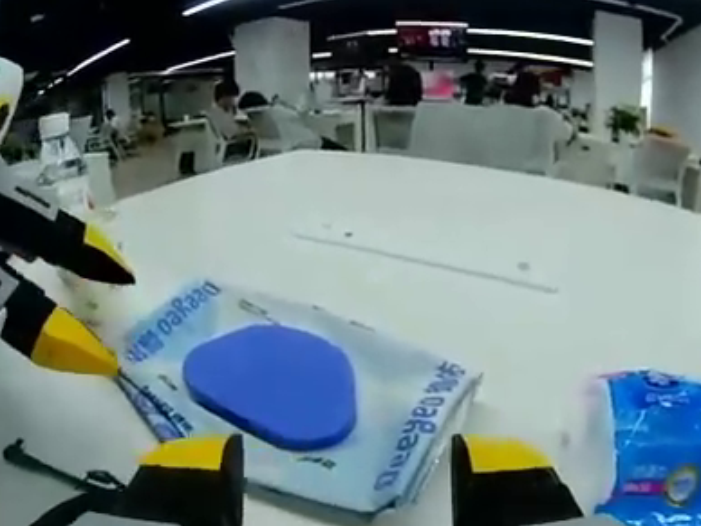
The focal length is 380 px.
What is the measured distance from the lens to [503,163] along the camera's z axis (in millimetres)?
1348

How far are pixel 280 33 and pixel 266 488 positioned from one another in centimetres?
606.3

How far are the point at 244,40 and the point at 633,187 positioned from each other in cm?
534.2

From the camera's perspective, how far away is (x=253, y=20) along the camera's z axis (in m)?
4.825

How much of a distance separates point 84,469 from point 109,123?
639.4 cm

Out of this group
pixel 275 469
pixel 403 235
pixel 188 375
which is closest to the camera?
pixel 275 469

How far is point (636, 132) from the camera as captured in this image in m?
2.456

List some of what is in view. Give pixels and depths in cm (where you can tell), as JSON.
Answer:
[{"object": "long socket strip", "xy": [423, 259], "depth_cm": 38.3}, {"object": "water bottle", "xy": [62, 152]}, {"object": "blue tissue pack", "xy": [683, 450]}, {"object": "black coiled cable", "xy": [40, 465]}]

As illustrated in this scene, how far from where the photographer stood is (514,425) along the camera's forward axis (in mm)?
185

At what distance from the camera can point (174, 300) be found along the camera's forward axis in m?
0.257

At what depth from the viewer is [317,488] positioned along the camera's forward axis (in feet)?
0.469

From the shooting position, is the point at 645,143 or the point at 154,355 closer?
the point at 154,355

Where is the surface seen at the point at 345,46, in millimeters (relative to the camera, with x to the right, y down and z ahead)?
(-33, -2216, 3475)

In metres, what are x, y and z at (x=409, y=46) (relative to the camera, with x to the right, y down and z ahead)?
(0.528, -1.911, 2.971)

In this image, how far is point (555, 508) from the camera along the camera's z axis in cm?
6.2

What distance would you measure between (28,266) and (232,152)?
326.4cm

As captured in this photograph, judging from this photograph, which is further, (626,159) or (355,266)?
(626,159)

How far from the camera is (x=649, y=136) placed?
6.379 feet
